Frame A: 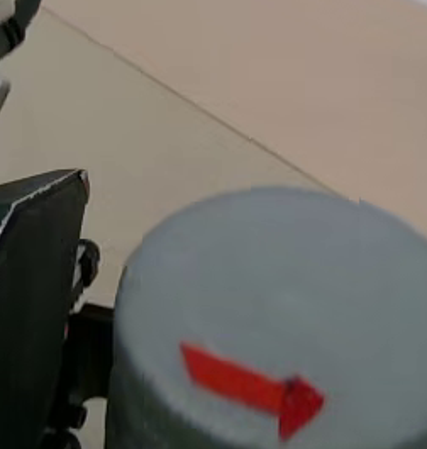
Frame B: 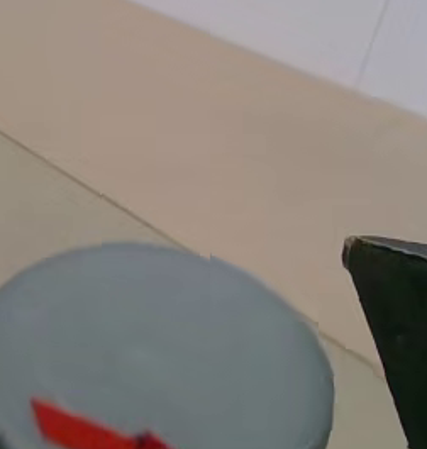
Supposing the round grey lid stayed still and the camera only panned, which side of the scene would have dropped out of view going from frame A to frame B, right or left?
left
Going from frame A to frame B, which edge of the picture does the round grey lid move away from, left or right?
right
